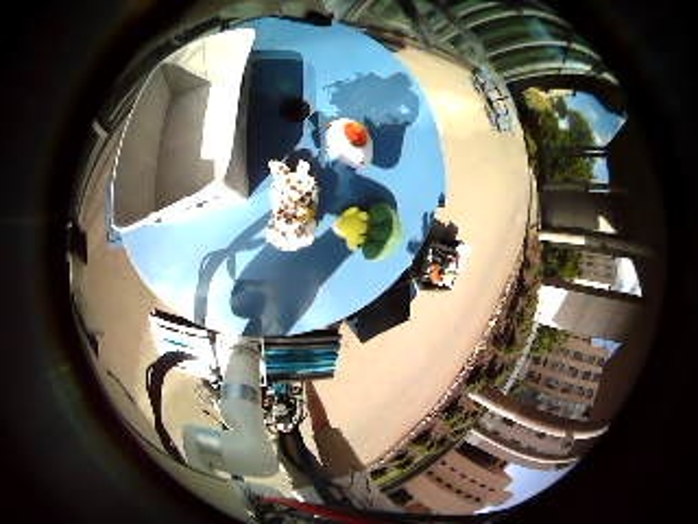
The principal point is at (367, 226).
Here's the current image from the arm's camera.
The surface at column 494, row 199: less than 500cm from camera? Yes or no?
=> yes
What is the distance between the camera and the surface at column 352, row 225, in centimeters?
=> Roughly 36.7cm.
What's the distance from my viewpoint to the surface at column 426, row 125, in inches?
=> It's about 20.1in away.
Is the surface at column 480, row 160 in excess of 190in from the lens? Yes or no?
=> no
